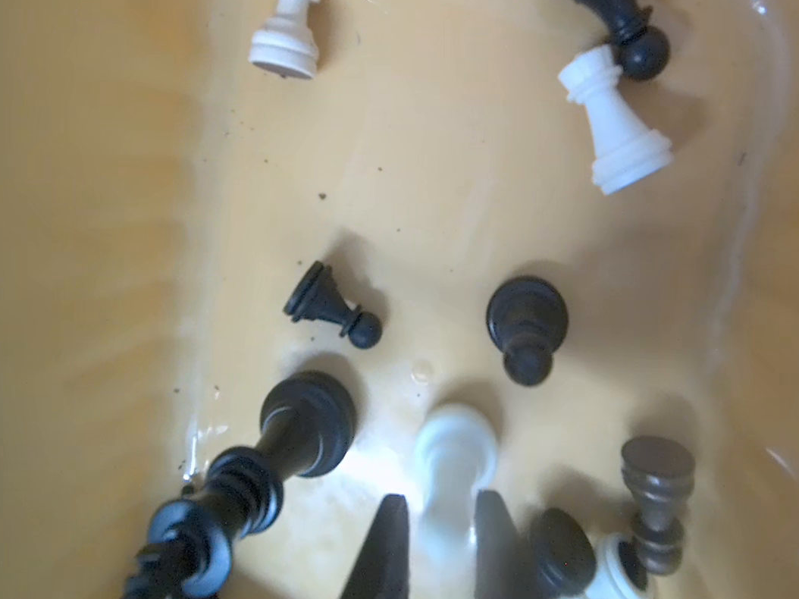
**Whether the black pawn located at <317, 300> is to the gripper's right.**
no

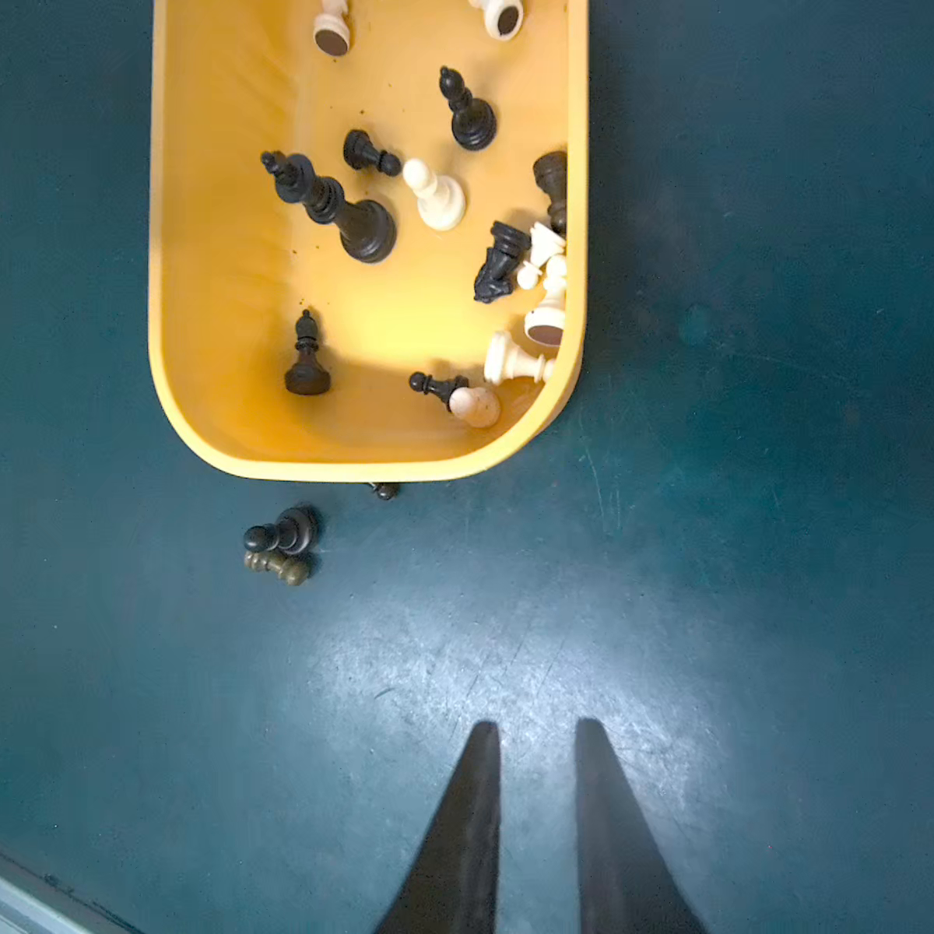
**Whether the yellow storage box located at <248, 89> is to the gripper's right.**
no

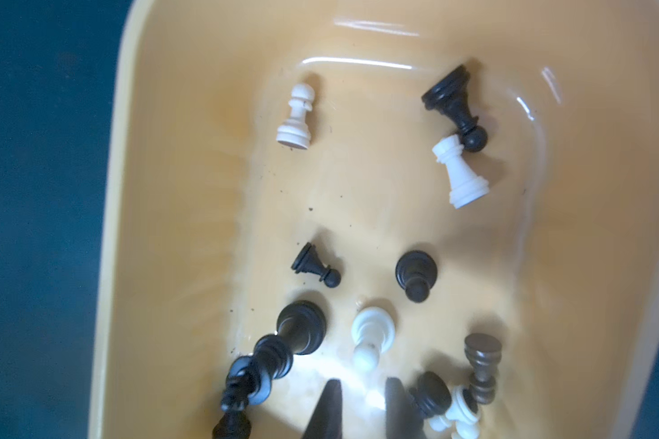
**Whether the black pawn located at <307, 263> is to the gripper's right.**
no

